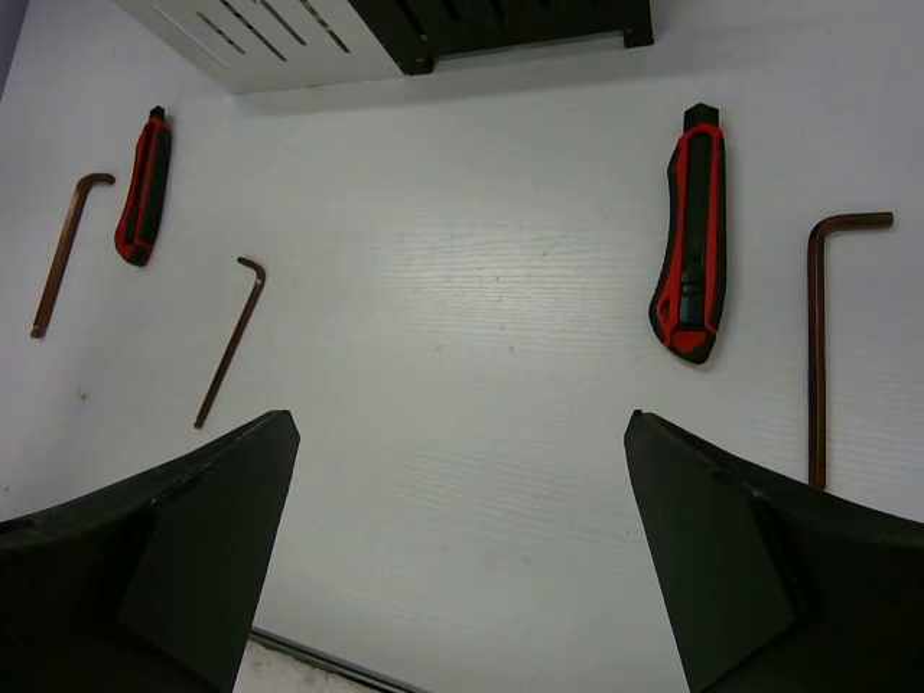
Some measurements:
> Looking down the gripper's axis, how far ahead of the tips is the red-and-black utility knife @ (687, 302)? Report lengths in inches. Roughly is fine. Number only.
6
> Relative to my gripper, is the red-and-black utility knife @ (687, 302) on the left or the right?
right
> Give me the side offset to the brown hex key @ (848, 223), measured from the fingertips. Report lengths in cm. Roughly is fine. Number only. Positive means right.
+21
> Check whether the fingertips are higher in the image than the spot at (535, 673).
yes
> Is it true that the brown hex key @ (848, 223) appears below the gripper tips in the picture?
no
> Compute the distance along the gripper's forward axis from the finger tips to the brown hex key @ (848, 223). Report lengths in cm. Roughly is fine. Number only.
17
